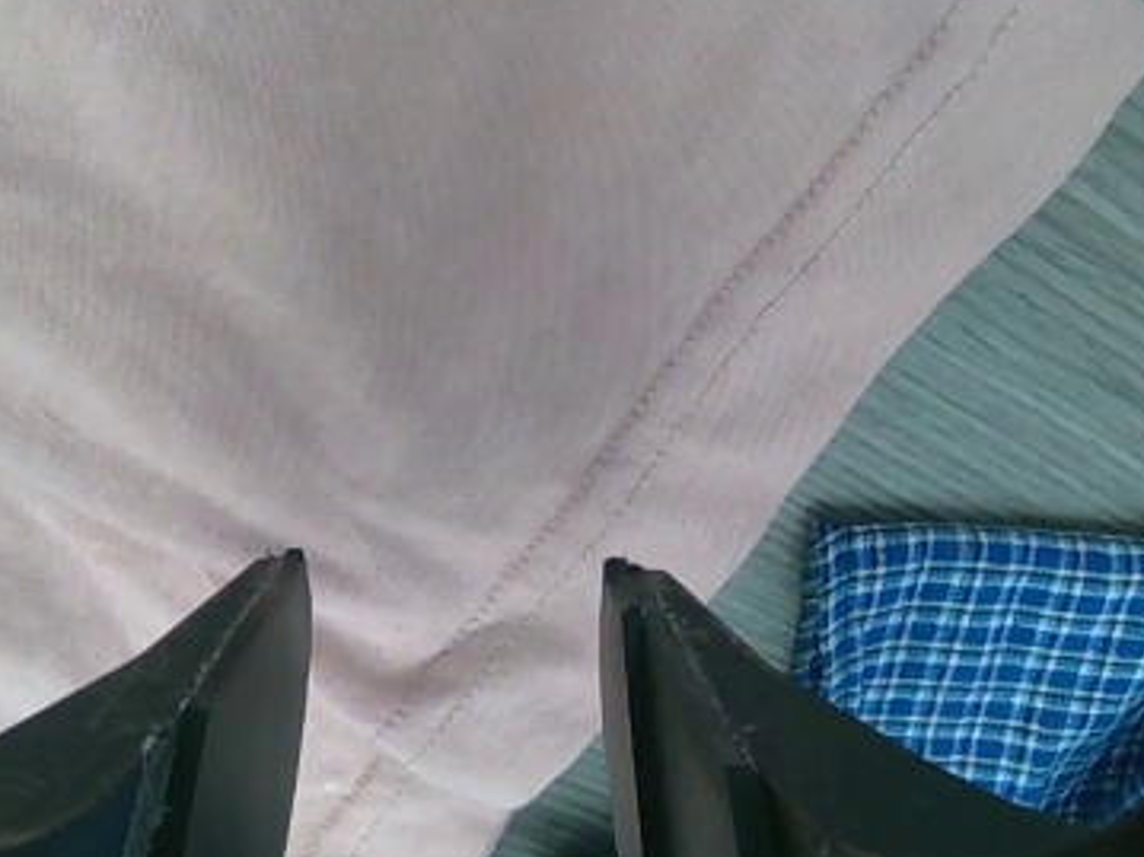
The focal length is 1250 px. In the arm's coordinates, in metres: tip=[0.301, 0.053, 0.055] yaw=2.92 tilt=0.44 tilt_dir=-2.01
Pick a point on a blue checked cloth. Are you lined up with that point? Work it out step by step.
Blue checked cloth: at (1085, 673)
Where the gripper would land: (437, 447)
Offset right in the picture ≈ 0.106 m
Offset up in the picture ≈ -0.042 m
Picture right, in the arm's axes = (cos(yaw), sin(yaw)) = (cos(2.92), sin(2.92)) = (-0.976, 0.220)
Picture up, in the arm's axes = (-sin(yaw), cos(yaw)) = (-0.220, -0.976)
Move = offset right × picture right + offset up × picture up = 0.106 × (-0.976, 0.220) + (-0.042) × (-0.220, -0.976) = (-0.094, 0.064) m
Target = tip + move = (0.301, 0.053) + (-0.094, 0.064) = (0.207, 0.117) m
Length of the move = √((-0.094)² + 0.064²) = 0.114 m
Lined up (within 0.02 m)? 0.114 ≥ 0.02, so no
